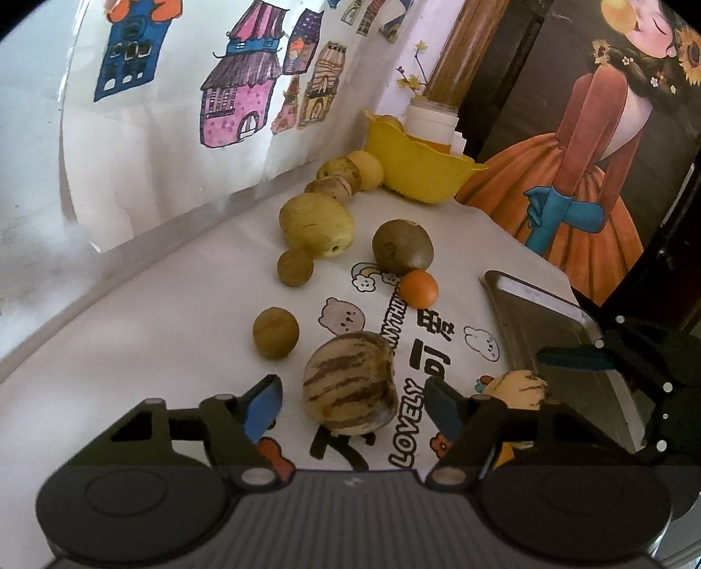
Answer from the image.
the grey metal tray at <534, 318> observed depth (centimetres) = 34.8
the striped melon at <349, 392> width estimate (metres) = 0.041
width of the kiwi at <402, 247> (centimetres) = 5.3
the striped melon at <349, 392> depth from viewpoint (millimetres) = 135
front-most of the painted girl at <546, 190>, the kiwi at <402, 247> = kiwi
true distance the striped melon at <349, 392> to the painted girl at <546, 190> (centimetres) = 85.0
